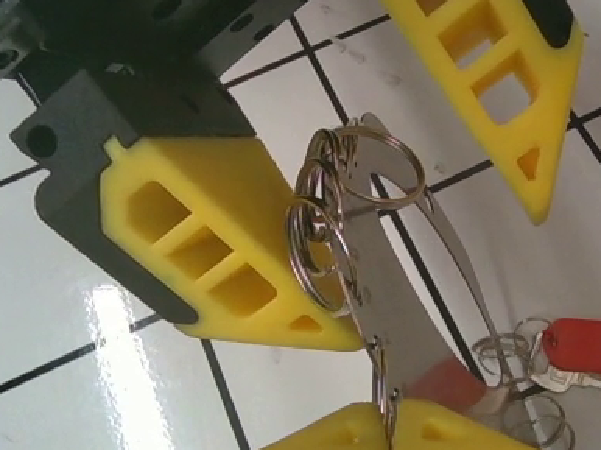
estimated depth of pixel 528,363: 9.8 in
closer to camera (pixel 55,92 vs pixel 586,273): pixel 55,92
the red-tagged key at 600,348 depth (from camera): 9.5 in
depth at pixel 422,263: 10.7 in
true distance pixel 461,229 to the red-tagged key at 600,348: 3.1 in
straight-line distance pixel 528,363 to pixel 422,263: 2.4 in
